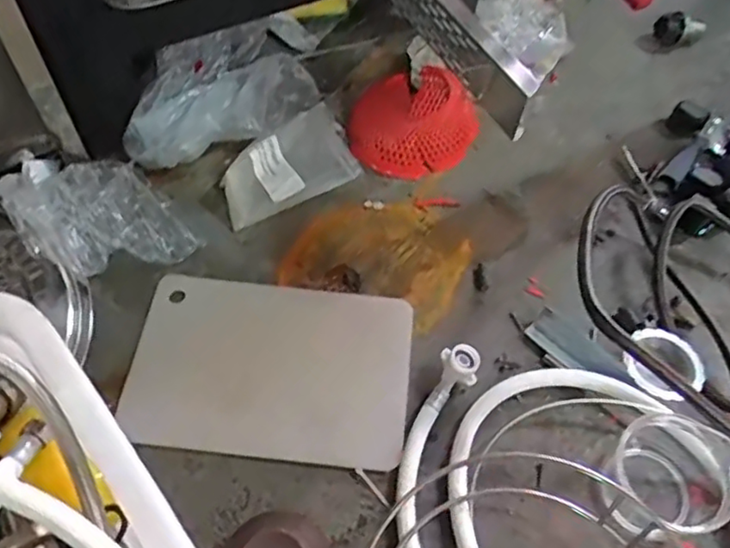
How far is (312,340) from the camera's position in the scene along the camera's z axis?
70.9cm

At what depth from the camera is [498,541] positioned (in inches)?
24.27

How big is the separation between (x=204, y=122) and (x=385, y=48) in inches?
13.64

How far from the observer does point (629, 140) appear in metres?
0.93

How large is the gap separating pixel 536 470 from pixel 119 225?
20.88 inches

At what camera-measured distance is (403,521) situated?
0.61 m

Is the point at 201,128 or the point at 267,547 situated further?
the point at 201,128

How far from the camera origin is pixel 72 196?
0.72 metres

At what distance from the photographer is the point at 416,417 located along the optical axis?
2.195ft

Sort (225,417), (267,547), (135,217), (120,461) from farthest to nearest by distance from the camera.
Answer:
(135,217), (225,417), (267,547), (120,461)

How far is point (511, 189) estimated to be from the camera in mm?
900

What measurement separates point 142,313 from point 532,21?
70.8 cm

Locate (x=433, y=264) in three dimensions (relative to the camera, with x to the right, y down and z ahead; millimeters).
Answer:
(84, -11, 788)

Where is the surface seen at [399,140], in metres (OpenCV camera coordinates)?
(0.044, -0.173, 0.839)

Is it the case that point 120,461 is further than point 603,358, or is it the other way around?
point 603,358

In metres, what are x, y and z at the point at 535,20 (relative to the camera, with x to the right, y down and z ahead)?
(0.258, -0.385, 0.977)

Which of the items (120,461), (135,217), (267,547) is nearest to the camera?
(120,461)

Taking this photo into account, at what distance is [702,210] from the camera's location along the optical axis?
0.80 metres

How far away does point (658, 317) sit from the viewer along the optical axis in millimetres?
747

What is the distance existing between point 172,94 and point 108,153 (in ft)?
0.38

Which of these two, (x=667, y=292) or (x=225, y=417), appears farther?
(x=667, y=292)

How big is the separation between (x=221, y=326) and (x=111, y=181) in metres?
0.25

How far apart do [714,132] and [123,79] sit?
828 mm
